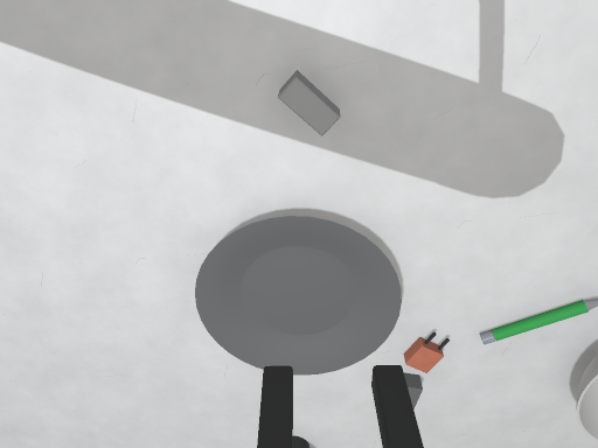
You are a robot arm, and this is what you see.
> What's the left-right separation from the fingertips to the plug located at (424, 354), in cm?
right: 13.8 cm
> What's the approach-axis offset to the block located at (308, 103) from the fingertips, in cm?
29.3 cm
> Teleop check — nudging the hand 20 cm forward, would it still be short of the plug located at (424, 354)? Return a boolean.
true
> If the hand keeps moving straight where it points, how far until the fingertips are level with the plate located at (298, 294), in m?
0.327 m
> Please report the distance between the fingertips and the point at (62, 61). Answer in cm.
39.2 cm
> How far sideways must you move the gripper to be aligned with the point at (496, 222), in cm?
right: 19.2 cm
